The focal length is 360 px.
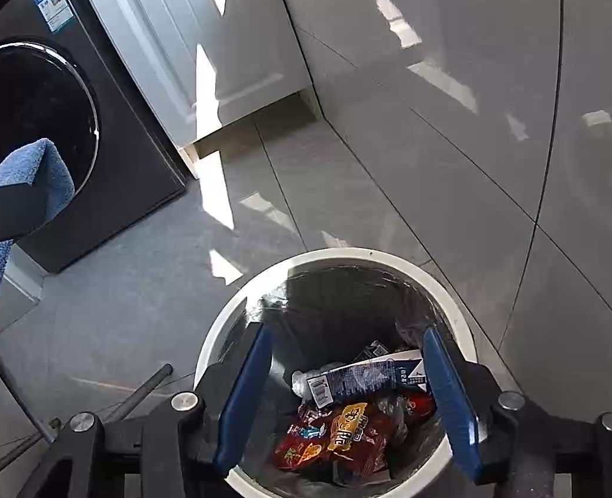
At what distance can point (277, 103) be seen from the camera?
1141 millimetres

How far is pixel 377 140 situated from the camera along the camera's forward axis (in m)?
0.607

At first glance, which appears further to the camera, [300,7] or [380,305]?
[300,7]

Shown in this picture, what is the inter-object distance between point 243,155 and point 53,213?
2.128ft

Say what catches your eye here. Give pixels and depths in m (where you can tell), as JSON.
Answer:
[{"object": "white round trash bin", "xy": [330, 256], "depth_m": 0.355}, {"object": "dark washing machine", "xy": [29, 106]}]

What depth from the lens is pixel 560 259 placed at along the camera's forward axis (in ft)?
0.780

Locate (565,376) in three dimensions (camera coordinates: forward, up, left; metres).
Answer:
(0.290, -0.136, -0.264)

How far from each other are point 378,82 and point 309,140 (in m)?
0.519

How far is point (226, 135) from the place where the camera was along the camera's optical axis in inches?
44.03

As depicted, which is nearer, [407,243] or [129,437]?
[129,437]

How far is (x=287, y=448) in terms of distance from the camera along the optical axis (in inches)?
13.75

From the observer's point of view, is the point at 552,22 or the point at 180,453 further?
the point at 552,22

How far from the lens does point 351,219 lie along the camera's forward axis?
74.1 centimetres

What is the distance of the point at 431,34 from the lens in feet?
0.852

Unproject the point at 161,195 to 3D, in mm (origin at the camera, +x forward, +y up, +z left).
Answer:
(967, 148, 413)

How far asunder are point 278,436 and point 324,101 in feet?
2.549

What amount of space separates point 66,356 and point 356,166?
0.906m

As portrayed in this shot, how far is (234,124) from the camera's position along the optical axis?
114.8 cm
